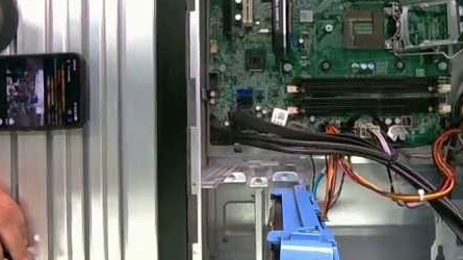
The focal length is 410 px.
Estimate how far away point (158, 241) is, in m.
0.263
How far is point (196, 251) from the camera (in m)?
0.268
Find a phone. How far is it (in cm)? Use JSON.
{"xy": [14, 92], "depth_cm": 42.8}
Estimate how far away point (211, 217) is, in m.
0.432
